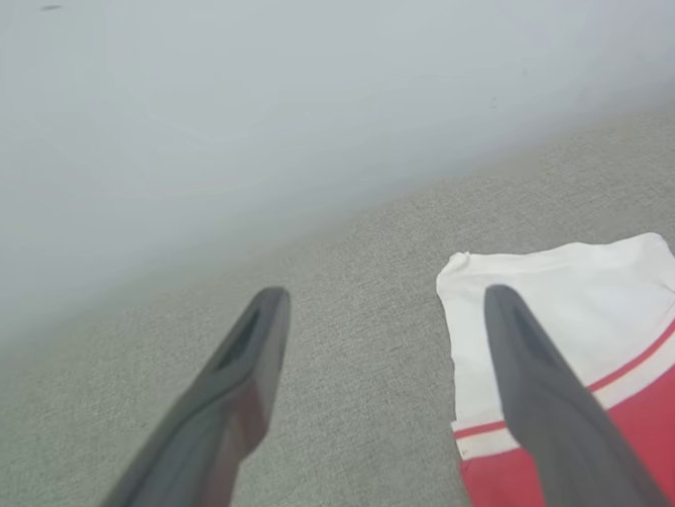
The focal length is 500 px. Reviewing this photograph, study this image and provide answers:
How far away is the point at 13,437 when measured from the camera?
0.33m

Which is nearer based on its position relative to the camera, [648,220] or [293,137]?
[648,220]

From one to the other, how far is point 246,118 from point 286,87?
4.9 centimetres

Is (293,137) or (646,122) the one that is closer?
(646,122)

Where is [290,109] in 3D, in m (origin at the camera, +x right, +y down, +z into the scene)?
(-0.045, -0.142, 0.497)

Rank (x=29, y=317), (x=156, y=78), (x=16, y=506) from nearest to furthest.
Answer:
(x=16, y=506) < (x=156, y=78) < (x=29, y=317)

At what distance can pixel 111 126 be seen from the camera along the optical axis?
467 mm

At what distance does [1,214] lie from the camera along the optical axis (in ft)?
1.62

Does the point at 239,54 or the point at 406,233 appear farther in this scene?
the point at 239,54

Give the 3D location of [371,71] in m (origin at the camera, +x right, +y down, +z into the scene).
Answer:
(0.035, -0.182, 0.491)

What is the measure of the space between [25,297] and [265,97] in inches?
13.10

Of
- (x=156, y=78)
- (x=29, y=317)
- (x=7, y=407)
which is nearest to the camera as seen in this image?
(x=7, y=407)

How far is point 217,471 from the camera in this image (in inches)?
2.89

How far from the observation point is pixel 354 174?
0.56 metres

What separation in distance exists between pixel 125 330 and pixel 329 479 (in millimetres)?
209

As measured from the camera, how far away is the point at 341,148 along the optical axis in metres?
0.54

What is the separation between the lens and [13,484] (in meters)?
0.30

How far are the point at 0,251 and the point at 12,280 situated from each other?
0.04 m

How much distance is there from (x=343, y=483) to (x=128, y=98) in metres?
0.38

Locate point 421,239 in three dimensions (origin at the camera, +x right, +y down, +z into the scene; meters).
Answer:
(0.062, -0.010, 0.357)

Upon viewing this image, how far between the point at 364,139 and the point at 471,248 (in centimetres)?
24.5

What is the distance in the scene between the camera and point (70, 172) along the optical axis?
0.48 meters

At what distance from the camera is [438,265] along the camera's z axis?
331 millimetres
